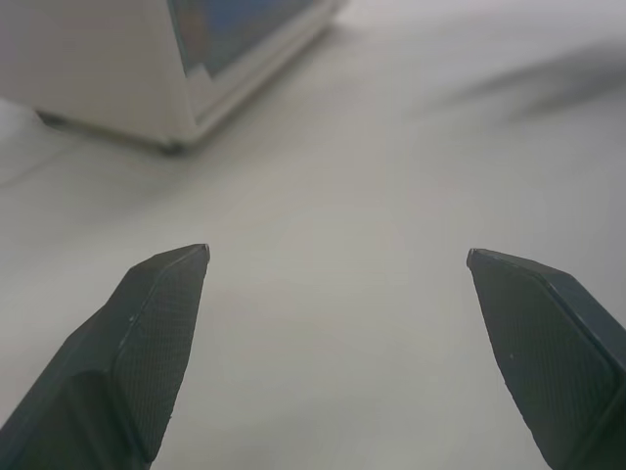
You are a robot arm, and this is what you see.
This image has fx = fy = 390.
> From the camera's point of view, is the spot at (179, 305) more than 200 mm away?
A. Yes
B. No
B
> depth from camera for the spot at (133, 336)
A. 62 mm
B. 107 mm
A
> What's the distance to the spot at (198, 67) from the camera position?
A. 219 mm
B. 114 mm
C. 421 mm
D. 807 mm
A
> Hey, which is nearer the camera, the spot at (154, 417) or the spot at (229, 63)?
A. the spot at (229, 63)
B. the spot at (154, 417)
B
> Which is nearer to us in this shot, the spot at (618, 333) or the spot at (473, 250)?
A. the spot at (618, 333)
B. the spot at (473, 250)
A
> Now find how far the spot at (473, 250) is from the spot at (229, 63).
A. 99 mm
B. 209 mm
B
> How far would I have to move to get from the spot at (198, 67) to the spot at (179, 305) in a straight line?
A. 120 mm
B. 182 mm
B
